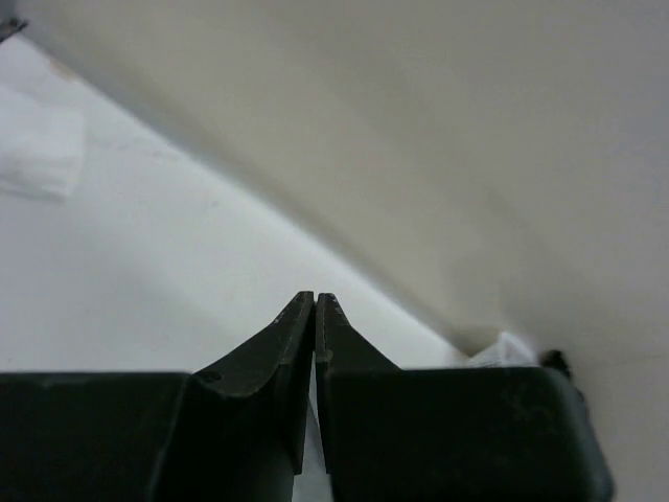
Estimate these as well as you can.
please estimate depth for the wall at (439, 157)
Measure in cm. Leave out the unit.
54.3
Depth reading at the white cloth at (37, 157)? Measure in cm. Leave out the unit.
43.3
So how far away from us is the point at (94, 162) in this picture? Measure in cm. Leave out the unit.
49.3
Of the point at (436, 311) and the point at (370, 83), which one is farther from the camera?
point at (436, 311)
Need to know the nearer one: the point at (439, 234) or the point at (35, 290).
point at (35, 290)
